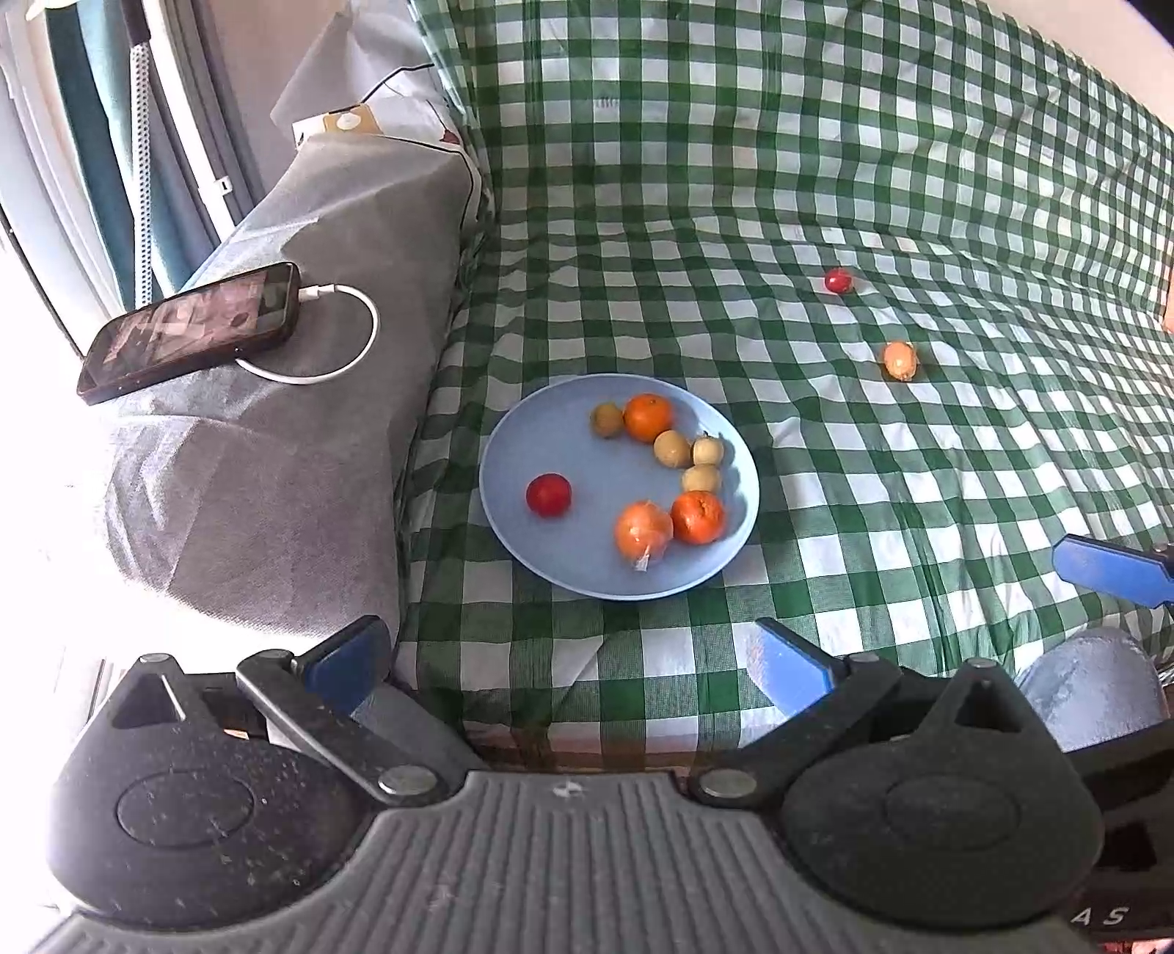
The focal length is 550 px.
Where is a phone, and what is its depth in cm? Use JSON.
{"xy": [197, 329], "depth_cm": 25.8}
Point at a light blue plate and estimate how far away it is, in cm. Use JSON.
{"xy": [544, 435], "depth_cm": 41.3}
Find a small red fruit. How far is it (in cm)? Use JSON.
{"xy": [548, 494], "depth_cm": 36.7}
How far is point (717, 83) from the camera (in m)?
0.52
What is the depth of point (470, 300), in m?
0.53
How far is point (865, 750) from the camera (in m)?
0.06
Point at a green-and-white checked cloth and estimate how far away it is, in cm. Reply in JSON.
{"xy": [682, 164], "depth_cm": 60.1}
